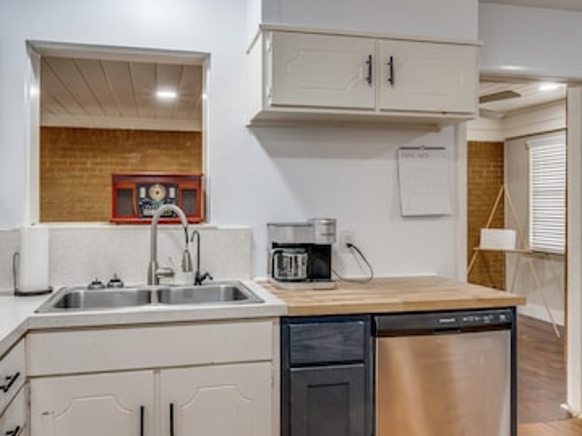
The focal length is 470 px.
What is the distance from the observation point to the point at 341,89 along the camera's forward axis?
215 cm

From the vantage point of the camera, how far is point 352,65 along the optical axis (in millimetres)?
2165

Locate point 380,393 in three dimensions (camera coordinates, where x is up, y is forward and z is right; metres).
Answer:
(-0.67, 1.89, 0.33)

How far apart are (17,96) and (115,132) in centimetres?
306

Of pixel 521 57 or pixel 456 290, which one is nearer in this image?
pixel 456 290

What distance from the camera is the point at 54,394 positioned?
5.11 feet

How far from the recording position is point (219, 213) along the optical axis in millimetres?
2351

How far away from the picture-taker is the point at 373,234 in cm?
255

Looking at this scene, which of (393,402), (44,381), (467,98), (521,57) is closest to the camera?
(44,381)

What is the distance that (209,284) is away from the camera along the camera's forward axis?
220cm

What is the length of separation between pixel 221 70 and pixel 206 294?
3.64ft

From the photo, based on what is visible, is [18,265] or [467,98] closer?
[18,265]

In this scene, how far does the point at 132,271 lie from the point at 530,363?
10.8 feet

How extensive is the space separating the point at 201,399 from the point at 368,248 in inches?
47.4

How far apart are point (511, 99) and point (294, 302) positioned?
391cm

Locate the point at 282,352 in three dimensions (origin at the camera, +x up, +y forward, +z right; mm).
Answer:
(-503, 1796, -39)

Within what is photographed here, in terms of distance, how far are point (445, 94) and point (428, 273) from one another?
0.93 meters

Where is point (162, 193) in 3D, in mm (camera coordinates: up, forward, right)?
(119, 2242, -628)

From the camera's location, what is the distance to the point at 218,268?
2.29 meters

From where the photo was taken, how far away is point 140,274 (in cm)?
219

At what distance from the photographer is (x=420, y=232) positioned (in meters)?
2.62

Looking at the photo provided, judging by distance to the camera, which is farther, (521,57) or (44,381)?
(521,57)

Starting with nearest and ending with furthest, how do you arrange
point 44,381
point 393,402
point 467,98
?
point 44,381 → point 393,402 → point 467,98
